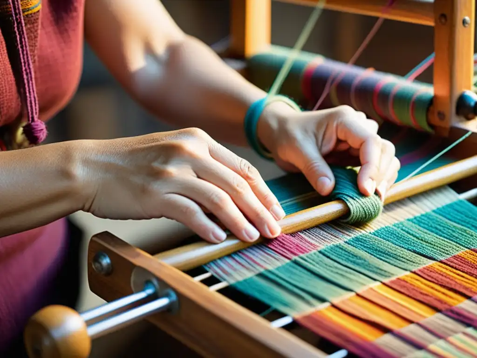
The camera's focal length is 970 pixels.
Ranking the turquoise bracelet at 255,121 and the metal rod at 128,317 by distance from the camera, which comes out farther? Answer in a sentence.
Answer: When the turquoise bracelet at 255,121 and the metal rod at 128,317 are compared by camera distance, the farther is the turquoise bracelet.
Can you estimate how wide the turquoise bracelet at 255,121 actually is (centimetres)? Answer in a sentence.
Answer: The breadth of the turquoise bracelet at 255,121 is about 5.4 centimetres.
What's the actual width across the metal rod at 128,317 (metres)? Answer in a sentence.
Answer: To fit around the metal rod at 128,317, the fingers should spread 0.009 metres.
